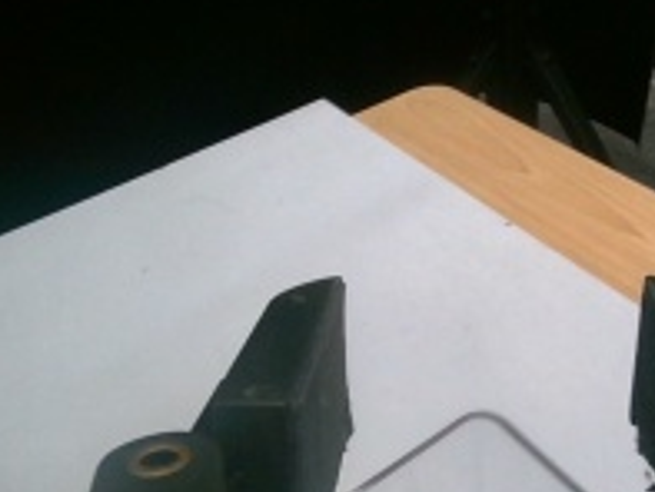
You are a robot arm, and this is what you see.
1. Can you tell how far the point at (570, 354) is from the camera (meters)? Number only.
0.304
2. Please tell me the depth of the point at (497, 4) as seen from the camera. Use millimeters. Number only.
1273
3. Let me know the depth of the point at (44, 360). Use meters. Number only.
0.363
